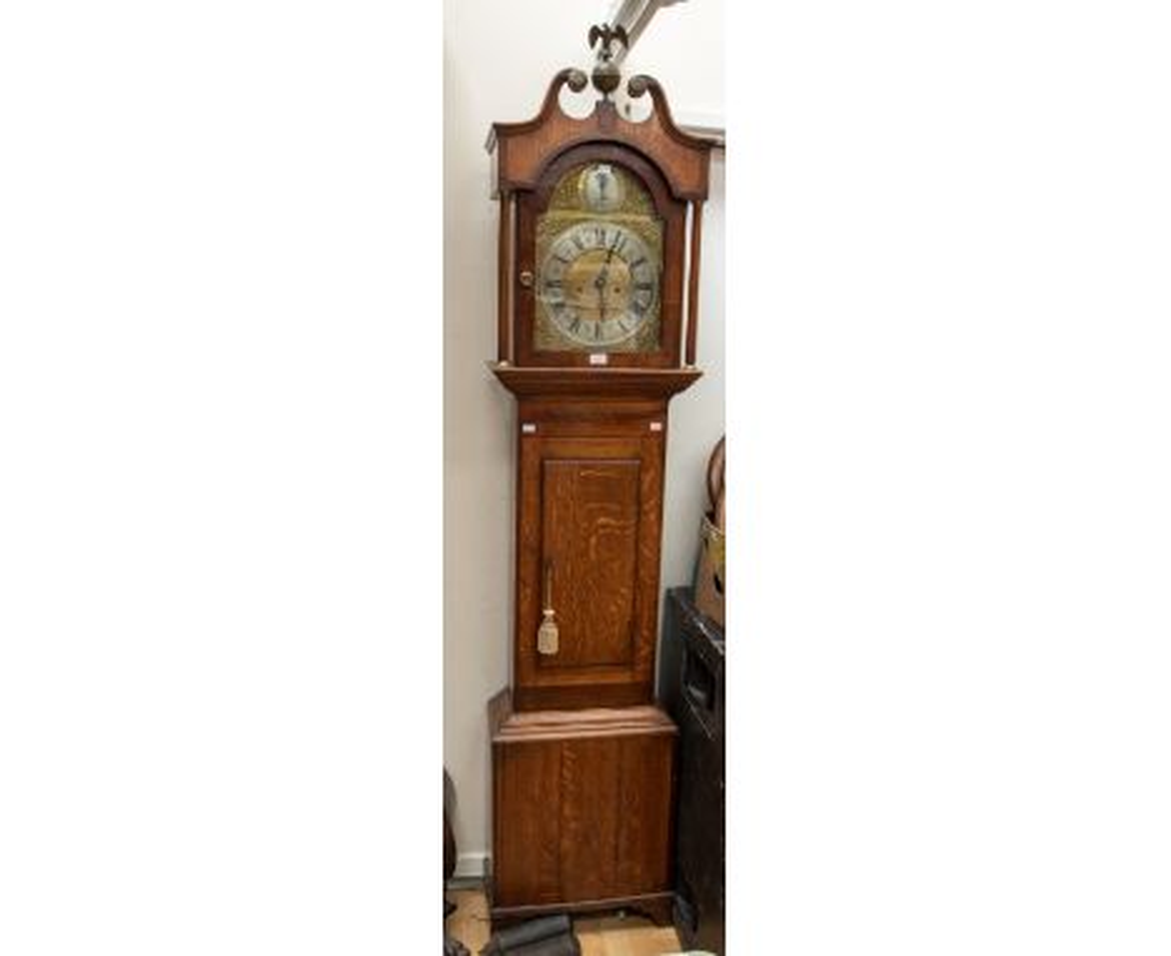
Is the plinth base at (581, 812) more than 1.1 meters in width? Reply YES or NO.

NO

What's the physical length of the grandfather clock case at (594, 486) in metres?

2.17 meters

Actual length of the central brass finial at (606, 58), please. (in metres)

0.16 meters

